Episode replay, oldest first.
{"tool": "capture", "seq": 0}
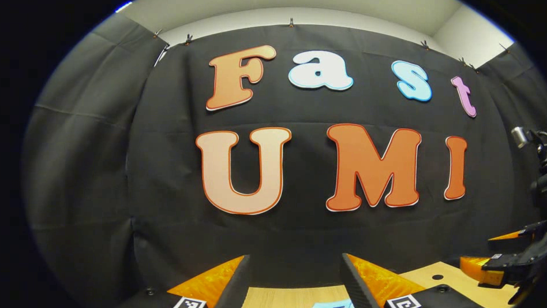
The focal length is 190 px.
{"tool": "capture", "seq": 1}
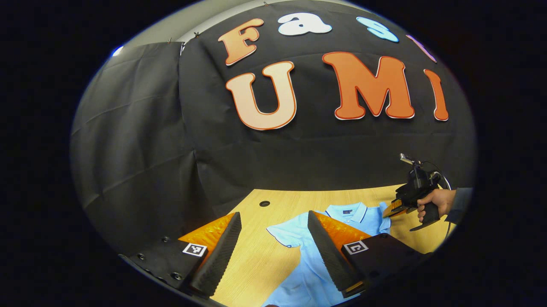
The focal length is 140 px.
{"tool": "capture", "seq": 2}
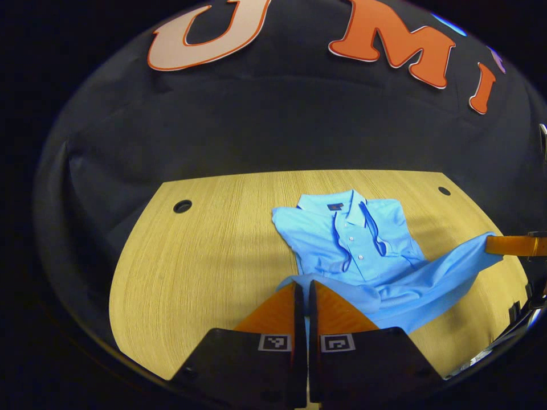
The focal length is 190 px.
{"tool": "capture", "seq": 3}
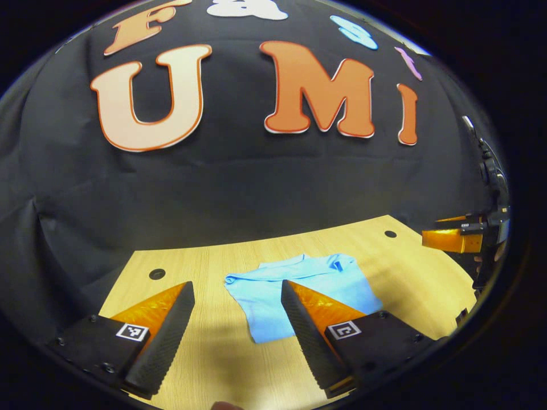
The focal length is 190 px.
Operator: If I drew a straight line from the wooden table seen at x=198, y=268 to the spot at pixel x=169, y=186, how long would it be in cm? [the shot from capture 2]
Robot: The distance is about 37.7 cm.
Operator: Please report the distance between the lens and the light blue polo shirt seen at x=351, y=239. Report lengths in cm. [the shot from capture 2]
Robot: About 32.9 cm.
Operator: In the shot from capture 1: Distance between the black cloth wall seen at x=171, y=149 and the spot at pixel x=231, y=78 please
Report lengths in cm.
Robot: Close to 52.2 cm.
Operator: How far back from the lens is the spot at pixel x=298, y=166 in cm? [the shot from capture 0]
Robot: 57.9 cm or so.
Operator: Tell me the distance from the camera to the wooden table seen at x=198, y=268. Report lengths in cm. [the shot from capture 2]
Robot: Its depth is about 30.7 cm.
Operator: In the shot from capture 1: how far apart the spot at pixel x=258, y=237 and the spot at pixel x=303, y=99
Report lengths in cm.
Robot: roughly 61.2 cm
